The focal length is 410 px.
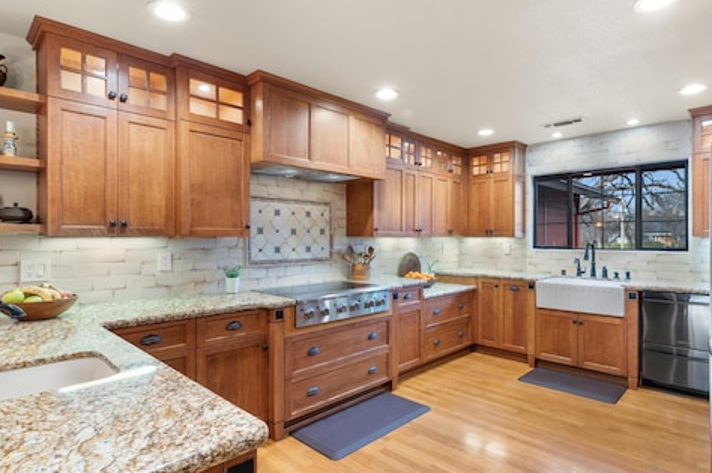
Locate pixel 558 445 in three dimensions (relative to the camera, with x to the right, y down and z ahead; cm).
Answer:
(130, 134, 257)

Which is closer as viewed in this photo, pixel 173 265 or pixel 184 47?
pixel 184 47

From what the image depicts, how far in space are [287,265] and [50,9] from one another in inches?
88.3

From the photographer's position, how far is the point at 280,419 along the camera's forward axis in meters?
2.78

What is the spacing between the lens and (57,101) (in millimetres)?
2318

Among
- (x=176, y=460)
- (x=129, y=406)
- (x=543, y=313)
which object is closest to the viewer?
(x=176, y=460)

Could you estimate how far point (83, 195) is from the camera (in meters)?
2.39

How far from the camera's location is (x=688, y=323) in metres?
3.26

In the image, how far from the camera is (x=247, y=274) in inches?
134

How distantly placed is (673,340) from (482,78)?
2709mm

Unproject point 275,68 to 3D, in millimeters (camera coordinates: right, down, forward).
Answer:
(-532, -1132, 2840)

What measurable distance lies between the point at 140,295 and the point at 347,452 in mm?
1708

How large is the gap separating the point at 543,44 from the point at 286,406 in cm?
281

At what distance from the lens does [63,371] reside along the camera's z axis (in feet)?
5.37

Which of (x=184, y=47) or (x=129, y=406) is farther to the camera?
(x=184, y=47)

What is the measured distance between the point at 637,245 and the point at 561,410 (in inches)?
82.7

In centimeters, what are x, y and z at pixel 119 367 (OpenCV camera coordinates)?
(-79, 44, 143)

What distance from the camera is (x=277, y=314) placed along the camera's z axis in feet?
9.10

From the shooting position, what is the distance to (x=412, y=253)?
16.1 ft

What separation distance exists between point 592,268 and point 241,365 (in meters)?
3.68

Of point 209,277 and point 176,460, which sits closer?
point 176,460

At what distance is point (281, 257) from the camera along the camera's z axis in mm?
3637

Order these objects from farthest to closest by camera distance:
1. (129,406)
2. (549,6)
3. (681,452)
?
(681,452) → (549,6) → (129,406)
